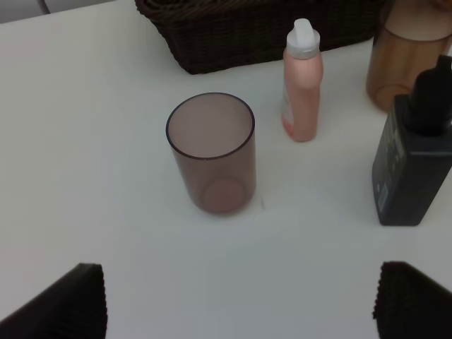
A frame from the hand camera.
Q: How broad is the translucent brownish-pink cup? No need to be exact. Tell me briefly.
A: Somewhere near 0.07 m.
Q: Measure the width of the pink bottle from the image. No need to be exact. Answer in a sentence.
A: My estimate is 0.03 m.
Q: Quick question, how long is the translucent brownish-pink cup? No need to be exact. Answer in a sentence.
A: It's 0.11 m long.
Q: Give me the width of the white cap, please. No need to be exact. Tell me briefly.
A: Just about 0.03 m.
